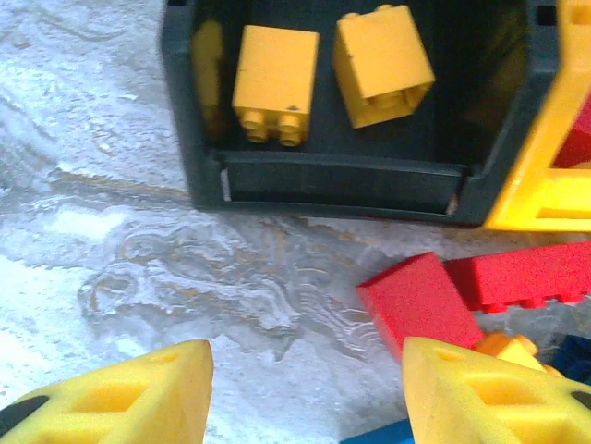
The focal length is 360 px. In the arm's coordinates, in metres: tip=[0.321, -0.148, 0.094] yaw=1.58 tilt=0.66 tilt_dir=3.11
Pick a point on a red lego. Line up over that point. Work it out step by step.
Red lego: pixel (526, 277)
Going straight down, the gripper lands at: (299, 332)
Error right in the picture ≈ 0.089 m
Error up in the picture ≈ 0.023 m
Picture right, in the arm's axes = (cos(yaw), sin(yaw)) = (cos(1.58), sin(1.58)) = (-0.009, 1.000)
Picture up, in the arm's axes = (-sin(yaw), cos(yaw)) = (-1.000, -0.009)
Move = error right × picture right + error up × picture up = 0.089 × (-0.009, 1.000) + 0.023 × (-1.000, -0.009) = (-0.024, 0.089) m
Target = tip + move = (0.321, -0.148) + (-0.024, 0.089) = (0.297, -0.059) m
Length of the move = √((-0.024)² + 0.089²) = 0.092 m
Lined up already (within 0.02 m)? 0.092 ≥ 0.02, so no
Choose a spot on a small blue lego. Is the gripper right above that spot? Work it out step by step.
Small blue lego: pixel (401, 429)
Going straight down, the gripper lands at: (299, 332)
Error right in the picture ≈ 0.043 m
Error up in the picture ≈ -0.040 m
Picture right, in the arm's axes = (cos(yaw), sin(yaw)) = (cos(1.58), sin(1.58)) = (-0.009, 1.000)
Picture up, in the arm's axes = (-sin(yaw), cos(yaw)) = (-1.000, -0.009)
Move = error right × picture right + error up × picture up = 0.043 × (-0.009, 1.000) + (-0.040) × (-1.000, -0.009) = (0.040, 0.043) m
Target = tip + move = (0.321, -0.148) + (0.040, 0.043) = (0.361, -0.105) m
Length of the move = √(0.040² + 0.043²) = 0.059 m
Lined up (within 0.02 m)? 0.059 ≥ 0.02, so no
